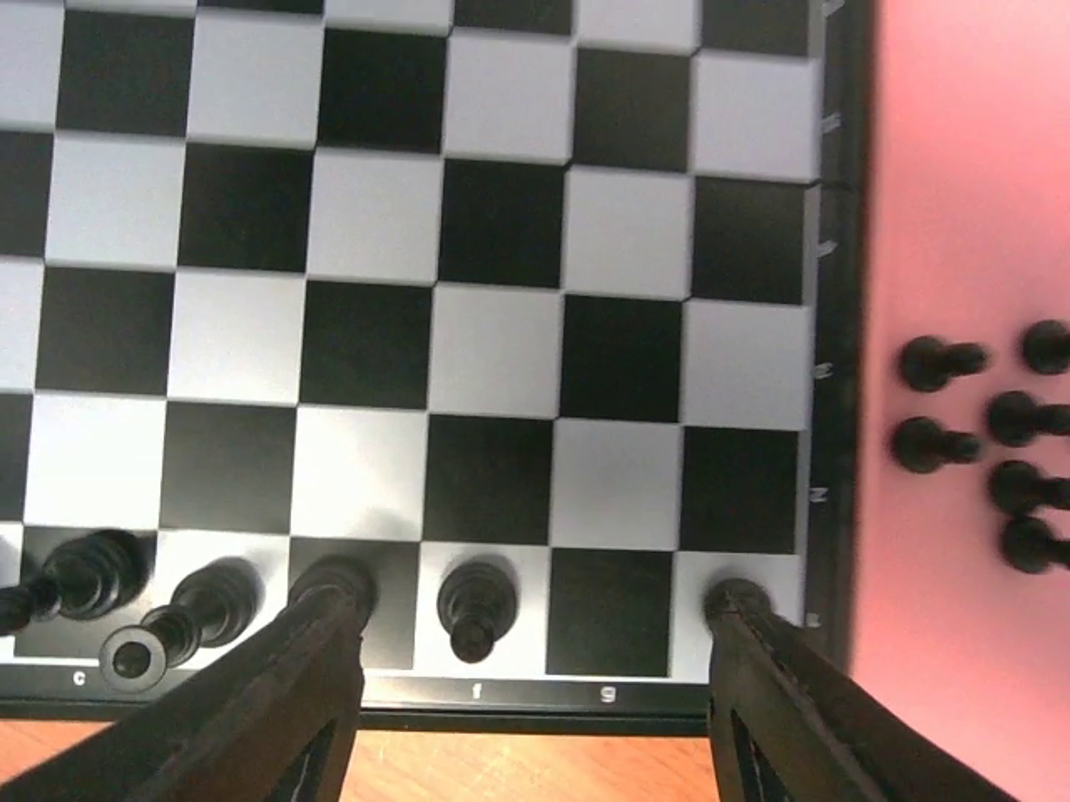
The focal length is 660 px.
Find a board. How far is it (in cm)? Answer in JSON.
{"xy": [418, 288], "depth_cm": 16.2}
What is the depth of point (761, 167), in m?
0.168
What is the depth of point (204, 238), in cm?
16.0
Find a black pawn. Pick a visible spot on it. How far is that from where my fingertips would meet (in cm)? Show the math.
Where the fingertips would meet: pixel (543, 632), depth ~ 9.5 cm
Black pawn: pixel (477, 593), depth ~ 14.9 cm
Ahead = object depth - fingertip depth = 14.9 - 9.5 = 5.4 cm
Right of the fingertips ~ -1.4 cm
Down from the fingertips ~ 1.0 cm
Total distance = sqrt(ahead**2 + right**2 + down**2) = sqrt(5.4**2 + (-1.4)**2 + 1.0**2) = 5.7 cm
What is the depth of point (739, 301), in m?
0.167
